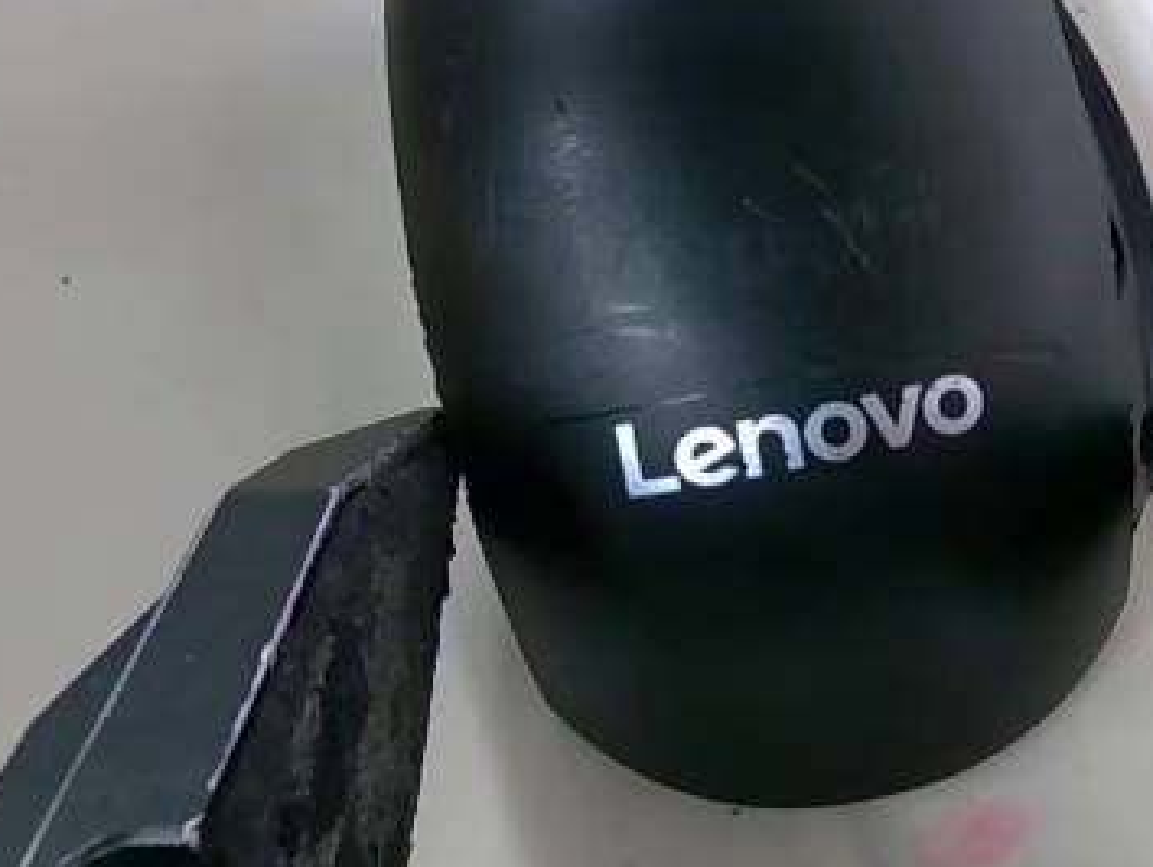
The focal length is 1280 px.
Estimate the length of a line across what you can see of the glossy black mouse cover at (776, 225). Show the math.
Actual size ≈ 6.8 cm
Edges: (421, 314), (1125, 138)
Size in the image = √((1125 - 421)² + (314 - 138)²) = 726 px
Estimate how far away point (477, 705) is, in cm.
10.2
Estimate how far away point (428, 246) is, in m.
0.11
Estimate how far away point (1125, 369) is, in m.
0.10
